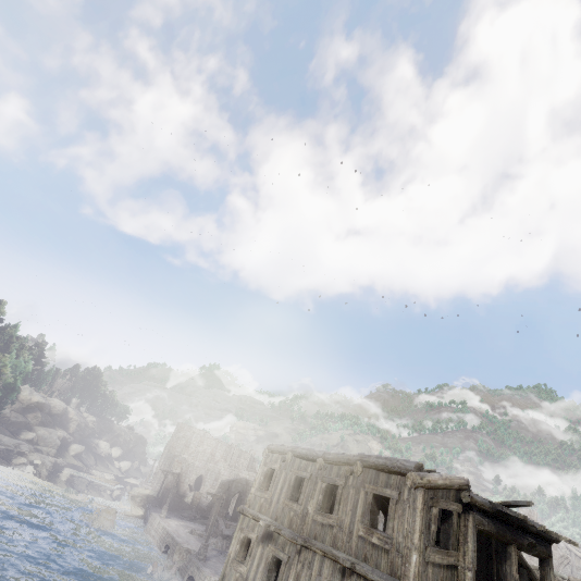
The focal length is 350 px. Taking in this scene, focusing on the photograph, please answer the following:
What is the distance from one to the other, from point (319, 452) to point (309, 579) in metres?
4.04

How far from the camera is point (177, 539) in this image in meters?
32.3

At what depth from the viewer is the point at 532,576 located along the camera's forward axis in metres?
14.1

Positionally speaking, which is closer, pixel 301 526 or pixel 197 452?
pixel 301 526

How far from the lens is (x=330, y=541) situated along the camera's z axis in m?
11.0

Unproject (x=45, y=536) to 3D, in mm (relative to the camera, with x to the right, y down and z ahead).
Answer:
(-20742, 21117, 28976)

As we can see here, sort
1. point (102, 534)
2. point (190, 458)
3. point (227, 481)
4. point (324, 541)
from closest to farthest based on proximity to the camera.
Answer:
point (324, 541)
point (102, 534)
point (227, 481)
point (190, 458)

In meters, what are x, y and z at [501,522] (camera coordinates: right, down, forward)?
(6.76, 7.54, 10.97)

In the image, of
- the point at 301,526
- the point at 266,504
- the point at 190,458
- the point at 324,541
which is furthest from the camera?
the point at 190,458

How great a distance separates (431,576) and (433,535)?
91cm

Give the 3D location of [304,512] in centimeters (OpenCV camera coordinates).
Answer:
(51, 834, 1267)

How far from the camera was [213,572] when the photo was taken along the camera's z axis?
2576cm

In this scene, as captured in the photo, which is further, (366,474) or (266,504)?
(266,504)

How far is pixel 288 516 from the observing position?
1323cm

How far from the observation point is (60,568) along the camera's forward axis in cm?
2387

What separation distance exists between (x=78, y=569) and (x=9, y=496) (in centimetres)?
1961

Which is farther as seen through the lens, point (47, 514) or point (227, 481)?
point (227, 481)

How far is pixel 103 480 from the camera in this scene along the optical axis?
57932mm

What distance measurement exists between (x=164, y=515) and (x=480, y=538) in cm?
3835

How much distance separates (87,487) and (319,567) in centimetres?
6223

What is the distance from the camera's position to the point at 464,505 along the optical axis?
10.4m

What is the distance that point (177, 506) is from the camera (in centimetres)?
5006

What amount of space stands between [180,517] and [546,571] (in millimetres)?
48187
